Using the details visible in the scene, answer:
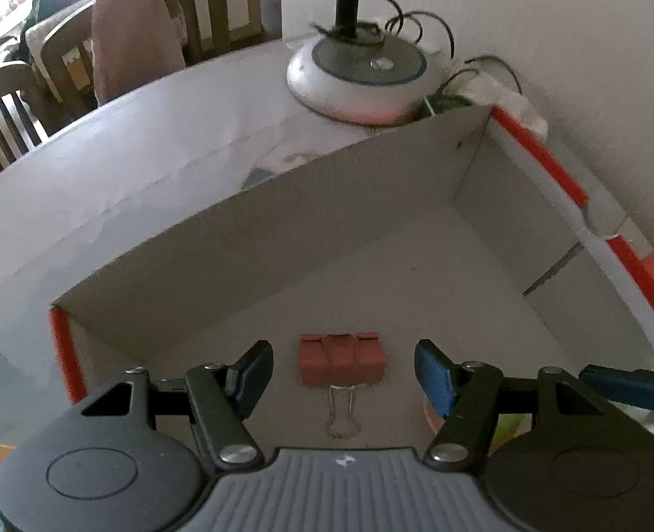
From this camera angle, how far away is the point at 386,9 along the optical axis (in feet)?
1.671

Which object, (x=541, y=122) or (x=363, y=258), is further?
(x=541, y=122)

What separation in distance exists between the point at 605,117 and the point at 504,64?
0.530ft

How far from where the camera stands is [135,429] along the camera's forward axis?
6.3cm

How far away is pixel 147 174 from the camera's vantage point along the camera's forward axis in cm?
28.9

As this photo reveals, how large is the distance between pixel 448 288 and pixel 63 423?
0.239 m

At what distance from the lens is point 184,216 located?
0.269 meters

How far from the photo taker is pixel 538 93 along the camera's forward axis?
38.0 cm

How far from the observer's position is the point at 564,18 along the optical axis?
0.277 m

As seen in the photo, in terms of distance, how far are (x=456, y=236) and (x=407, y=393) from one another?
0.127m

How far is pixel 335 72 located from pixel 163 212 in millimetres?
203

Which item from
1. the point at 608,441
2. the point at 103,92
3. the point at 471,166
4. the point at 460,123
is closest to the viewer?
the point at 608,441

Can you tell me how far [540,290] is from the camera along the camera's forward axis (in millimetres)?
230

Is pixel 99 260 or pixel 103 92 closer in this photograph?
pixel 99 260

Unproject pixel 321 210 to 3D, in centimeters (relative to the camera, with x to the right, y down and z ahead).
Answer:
(-0.3, -3.1, 20.1)

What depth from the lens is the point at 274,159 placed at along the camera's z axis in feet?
0.968

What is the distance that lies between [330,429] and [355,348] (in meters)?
0.054

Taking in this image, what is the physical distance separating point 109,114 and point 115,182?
121 mm

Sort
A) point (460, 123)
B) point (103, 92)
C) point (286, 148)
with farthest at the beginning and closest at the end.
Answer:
point (103, 92) > point (286, 148) > point (460, 123)

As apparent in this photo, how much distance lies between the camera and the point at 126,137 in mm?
312

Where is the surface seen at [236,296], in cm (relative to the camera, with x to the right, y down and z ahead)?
(-5.7, 1.9, 22.2)

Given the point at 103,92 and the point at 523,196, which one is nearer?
the point at 523,196

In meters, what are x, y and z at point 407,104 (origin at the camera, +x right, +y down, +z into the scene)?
(0.076, -0.154, 0.310)
